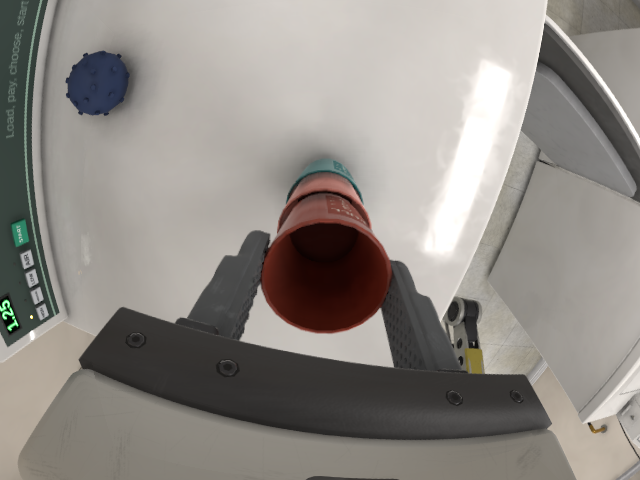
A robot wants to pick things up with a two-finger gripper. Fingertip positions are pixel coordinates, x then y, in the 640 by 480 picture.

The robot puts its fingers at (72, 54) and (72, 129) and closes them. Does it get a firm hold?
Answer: No

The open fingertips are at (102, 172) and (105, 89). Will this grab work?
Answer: No

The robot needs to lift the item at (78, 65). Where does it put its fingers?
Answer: [[98, 125], [107, 41]]

